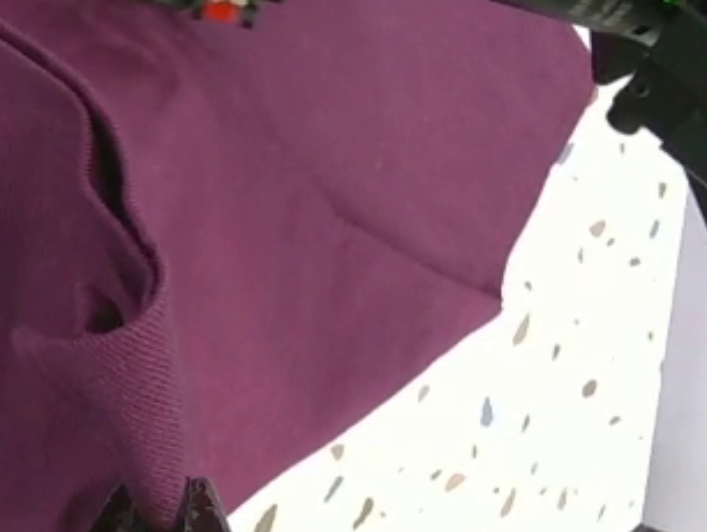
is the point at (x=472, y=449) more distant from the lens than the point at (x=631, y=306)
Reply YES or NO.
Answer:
NO
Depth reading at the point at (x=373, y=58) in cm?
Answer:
39.8 centimeters
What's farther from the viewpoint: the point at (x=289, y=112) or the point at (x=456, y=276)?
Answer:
the point at (x=456, y=276)
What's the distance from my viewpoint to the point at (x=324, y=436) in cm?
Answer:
36.4 centimeters
